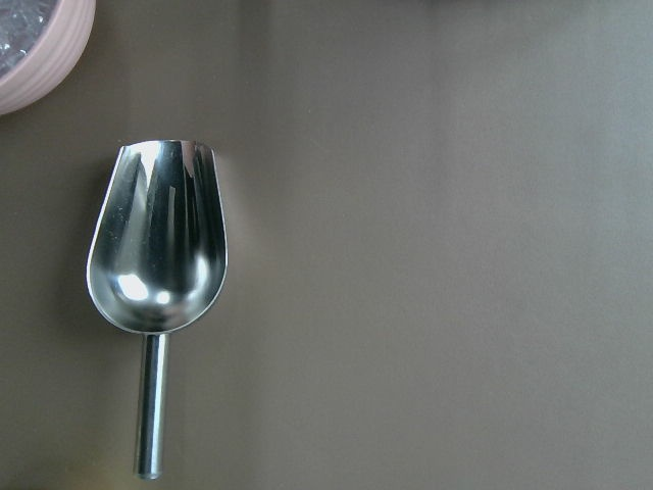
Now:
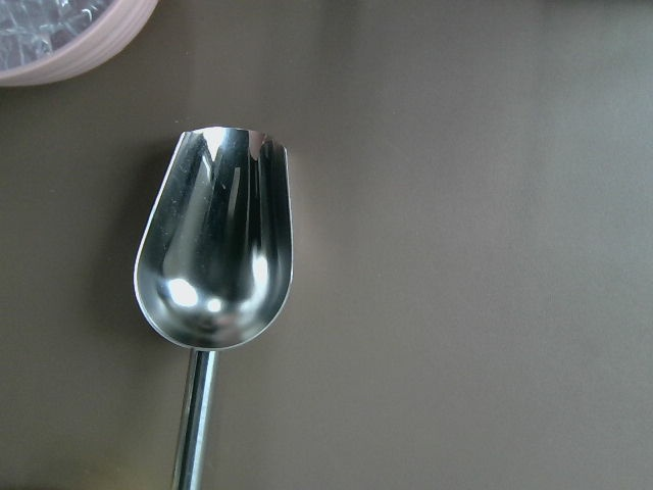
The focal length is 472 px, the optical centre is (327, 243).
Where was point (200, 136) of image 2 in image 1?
[139, 149]
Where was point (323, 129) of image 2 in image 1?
[249, 132]
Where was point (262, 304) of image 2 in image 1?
[206, 291]
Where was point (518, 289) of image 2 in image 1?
[441, 255]
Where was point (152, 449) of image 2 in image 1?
[123, 441]
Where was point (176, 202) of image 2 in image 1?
[122, 209]
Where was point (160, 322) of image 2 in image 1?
[113, 313]
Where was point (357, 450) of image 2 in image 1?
[313, 422]
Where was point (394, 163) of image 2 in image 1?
[315, 156]
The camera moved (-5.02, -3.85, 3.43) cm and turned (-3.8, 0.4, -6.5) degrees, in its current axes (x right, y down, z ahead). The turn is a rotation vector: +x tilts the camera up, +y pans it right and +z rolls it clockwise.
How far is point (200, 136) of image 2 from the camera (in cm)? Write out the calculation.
Match in image 1: (139, 149)
Lens distortion: small
Corrected for the turn = (139, 149) rotated by (3.8, -0.4, 6.5) degrees = (146, 94)
Shift in x = 146 - 200 = -54 px
Pixels from centre = 146 - 327 = -181 px
Depth = (focal length * move right - pixels from centre * move ahead) / shift = (472 * (-5.02) - (-181) * 3.43) / (-54) = (-2369.44 - (-620.83)) / (-54) = -1748.61 / (-54) = 32.4 cm
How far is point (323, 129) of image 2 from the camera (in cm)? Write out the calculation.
Match in image 1: (249, 132)
Lens distortion: small
Corrected for the turn = (249, 132) rotated by (3.8, -0.4, 6.5) degrees = (259, 90)
Shift in x = 259 - 323 = -64 px
Pixels from centre = 259 - 327 = -68 px
Depth = (focal length * move right - pixels from centre * move ahead) / shift = (472 * (-5.02) - (-68) * 3.43) / (-64) = (-2369.44 - (-233.24)) / (-64) = -2136.2 / (-64) = 33.4 cm
